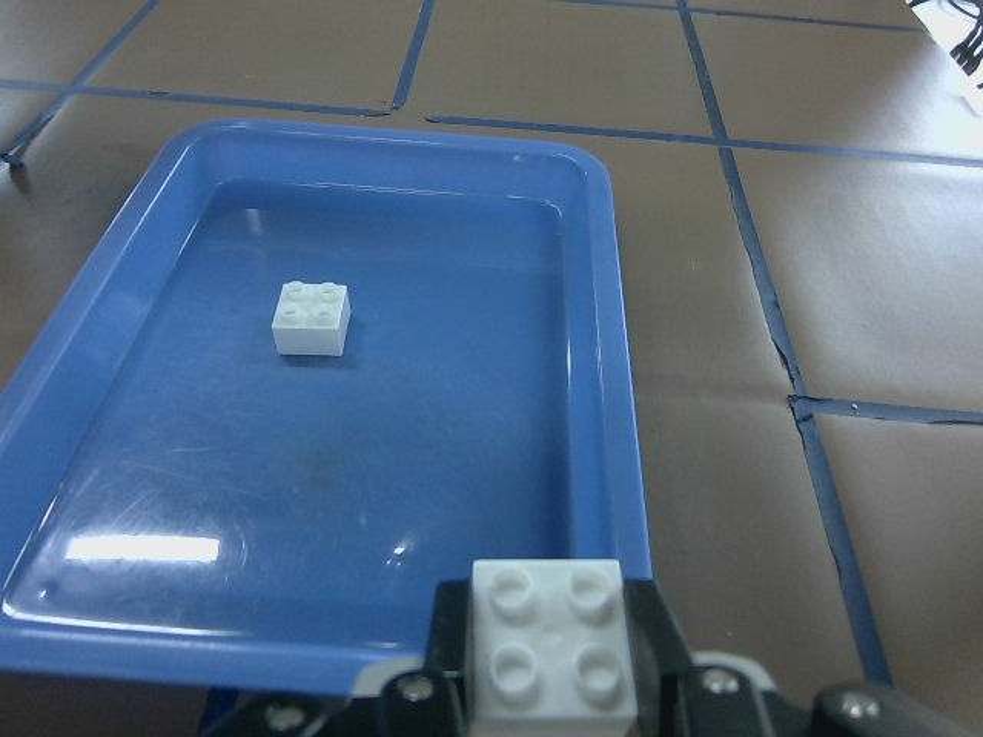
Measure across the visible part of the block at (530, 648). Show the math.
Real size ≈ 3.1 cm
Opposite edges: (469, 648), (628, 648)
Size in pixels = 628 - 469 = 159 px
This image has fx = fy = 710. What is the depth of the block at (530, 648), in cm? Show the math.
Depth = focal length * real size / size in pixels = 710 * 3.1 / 159 = 13.8 cm
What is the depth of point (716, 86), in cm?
57.9
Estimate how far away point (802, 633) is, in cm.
27.2
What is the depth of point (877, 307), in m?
0.404
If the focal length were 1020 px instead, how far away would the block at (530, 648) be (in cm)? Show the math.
Depth = focal length * real size / size in pixels = 1020 * 3.1 / 159 = 19.9 cm
